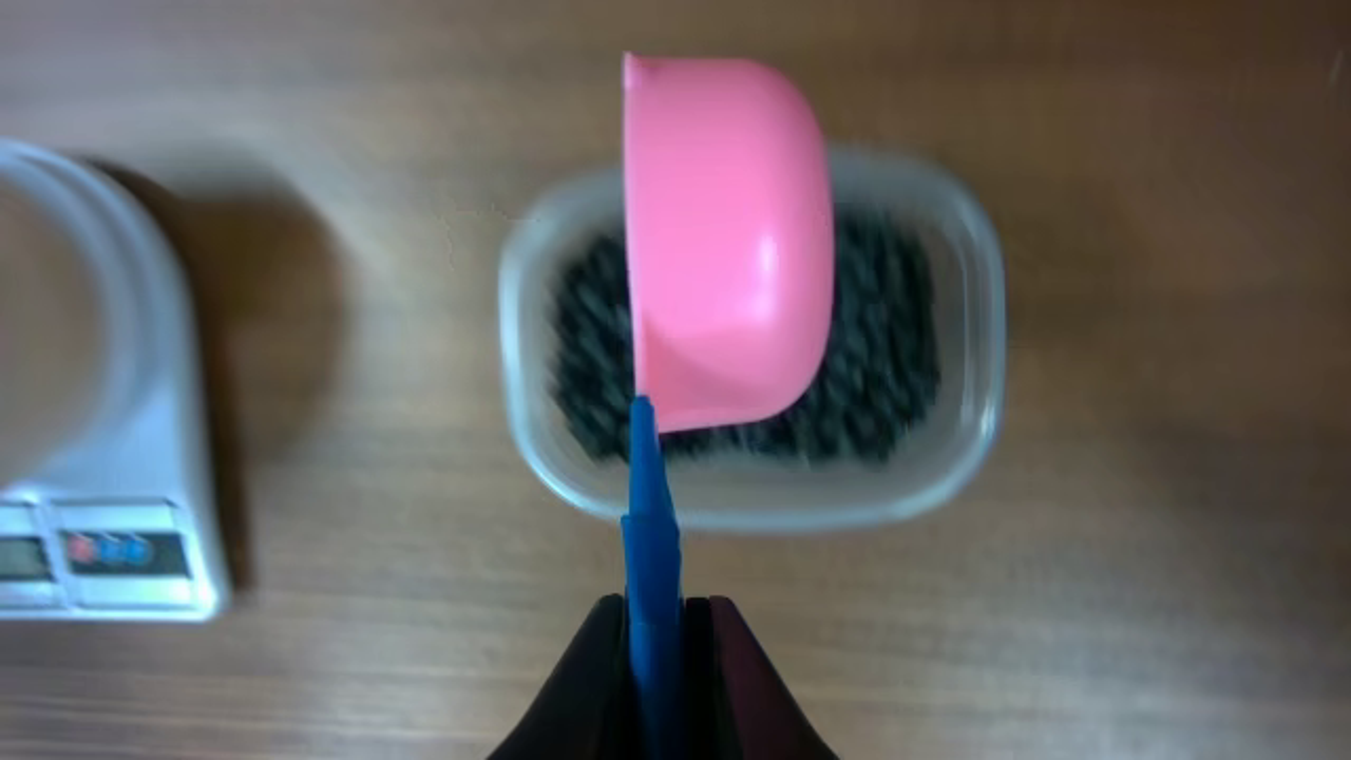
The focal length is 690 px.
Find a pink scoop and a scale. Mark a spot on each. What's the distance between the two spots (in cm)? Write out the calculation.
Pink scoop: at (725, 148), depth ≈ 12.9 cm
Scale: at (110, 535), depth ≈ 31.5 cm
Offset across the image ≈ 29.4 cm
Depth offset = 31.5 - 12.9 = 18.6 cm
Total distance = √(offset across the image² + depth offset²) = √(29.4² + 18.6²) = 34.8 cm
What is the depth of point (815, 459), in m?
0.247
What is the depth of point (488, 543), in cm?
31.7
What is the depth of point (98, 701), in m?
0.352
